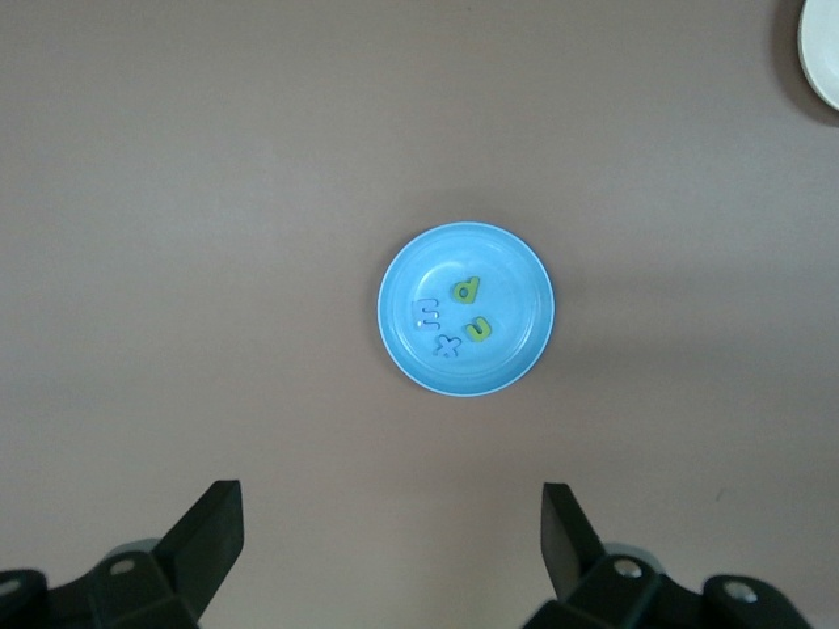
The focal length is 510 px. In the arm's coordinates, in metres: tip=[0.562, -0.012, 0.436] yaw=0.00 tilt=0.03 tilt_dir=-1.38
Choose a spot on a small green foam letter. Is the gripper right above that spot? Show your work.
Small green foam letter: pixel (464, 288)
Spot straight below the gripper: (413, 330)
Offset right in the image ≈ 0.060 m
Offset up in the image ≈ 0.048 m
Image right, in the arm's axes = (cos(yaw), sin(yaw)) = (cos(0.00), sin(0.00)) = (1.000, 0.000)
Image up, in the arm's axes = (-sin(yaw), cos(yaw)) = (0.000, 1.000)
Move = offset right × image right + offset up × image up = 0.060 × (1.000, 0.000) + 0.048 × (0.000, 1.000) = (0.060, 0.048) m
Target = tip + move = (0.562, -0.012) + (0.060, 0.048) = (0.622, 0.036) m
Distance to move = √(0.060² + 0.048²) = 0.077 m
Lined up (within 0.02 m)? 0.077 ≥ 0.02, so no
